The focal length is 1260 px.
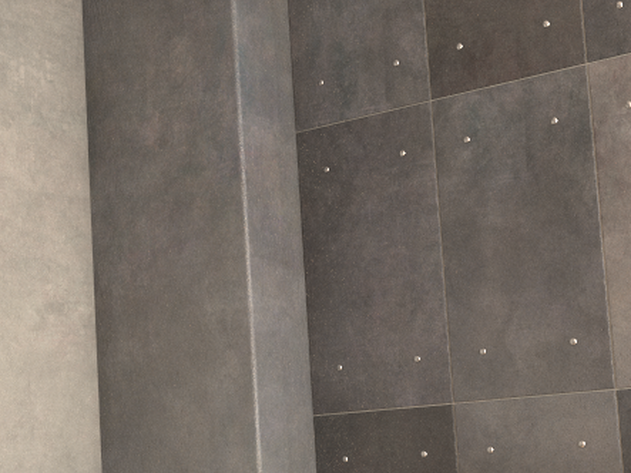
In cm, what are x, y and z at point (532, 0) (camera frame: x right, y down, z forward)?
(70, -76, 403)

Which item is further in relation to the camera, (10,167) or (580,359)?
(10,167)

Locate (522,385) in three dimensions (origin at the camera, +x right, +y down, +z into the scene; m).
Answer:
(0.65, 0.47, 3.92)

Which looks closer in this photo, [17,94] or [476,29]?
[476,29]

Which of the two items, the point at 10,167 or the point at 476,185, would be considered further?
the point at 10,167

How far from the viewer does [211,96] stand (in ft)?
14.6

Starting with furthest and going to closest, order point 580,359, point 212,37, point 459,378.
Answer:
point 212,37 > point 459,378 > point 580,359

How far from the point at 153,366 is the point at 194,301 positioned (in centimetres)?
30

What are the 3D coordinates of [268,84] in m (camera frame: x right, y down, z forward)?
(-0.16, -0.53, 4.51)

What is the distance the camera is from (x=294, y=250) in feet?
14.7

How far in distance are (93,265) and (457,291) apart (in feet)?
4.69

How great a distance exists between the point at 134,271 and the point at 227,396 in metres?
0.63

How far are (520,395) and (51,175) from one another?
74.3 inches

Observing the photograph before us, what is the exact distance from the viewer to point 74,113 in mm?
4791

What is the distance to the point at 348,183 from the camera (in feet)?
14.5

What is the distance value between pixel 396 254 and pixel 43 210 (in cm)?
129

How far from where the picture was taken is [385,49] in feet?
14.3

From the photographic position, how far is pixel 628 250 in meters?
3.74

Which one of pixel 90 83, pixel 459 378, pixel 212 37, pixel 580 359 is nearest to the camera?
pixel 580 359

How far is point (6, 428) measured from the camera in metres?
4.34

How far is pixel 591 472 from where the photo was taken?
3747 mm

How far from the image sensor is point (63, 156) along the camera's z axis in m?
4.72

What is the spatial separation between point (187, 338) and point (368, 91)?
1060 mm
